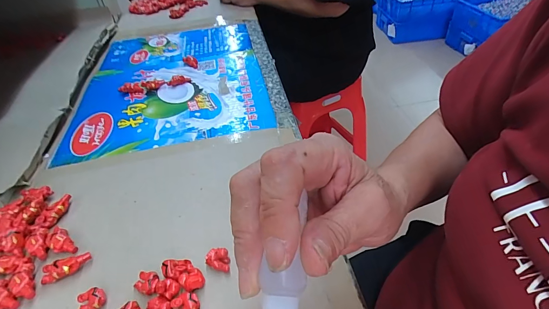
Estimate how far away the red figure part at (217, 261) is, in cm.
27.9
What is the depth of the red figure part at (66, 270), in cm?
28.2
